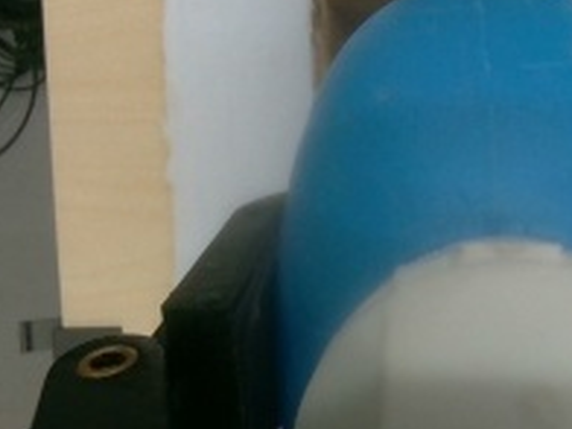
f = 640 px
In this picture, how far from the camera is point (497,302) in centimetres? Return JSON.
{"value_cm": 5.6}
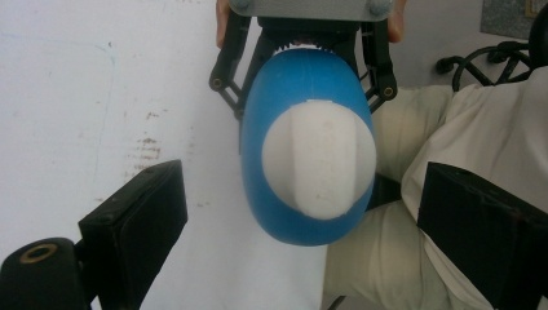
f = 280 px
In this picture, how far from the camera is the white cap seen at (319,158) in centimetres? Return JSON.
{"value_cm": 7.2}
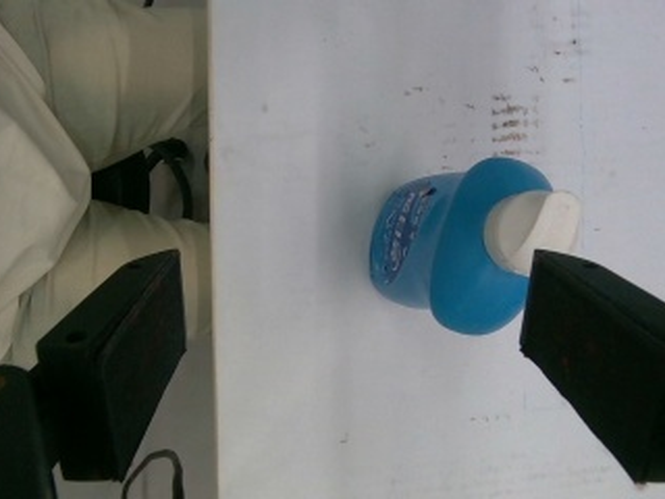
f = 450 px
In this picture, how far from the camera is point (655,67) in centimetres? Return JSON.
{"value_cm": 38.8}
